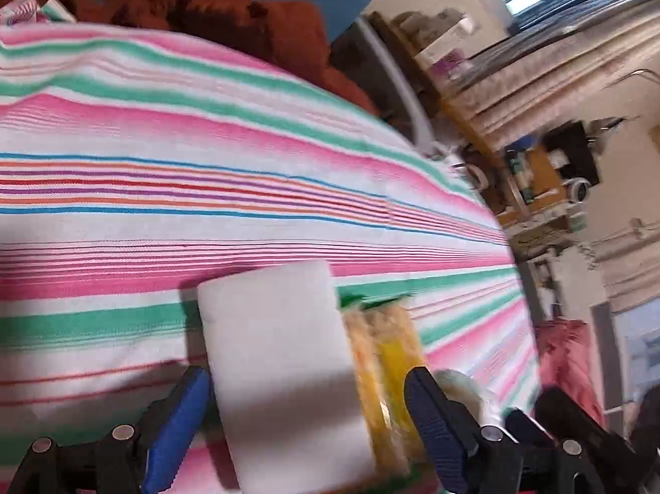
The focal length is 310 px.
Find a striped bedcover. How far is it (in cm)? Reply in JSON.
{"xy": [90, 172], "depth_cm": 11.2}
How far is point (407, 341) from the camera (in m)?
0.156
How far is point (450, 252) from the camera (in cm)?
31.4
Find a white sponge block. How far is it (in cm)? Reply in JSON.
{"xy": [275, 338], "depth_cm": 11.7}
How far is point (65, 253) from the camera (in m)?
0.098
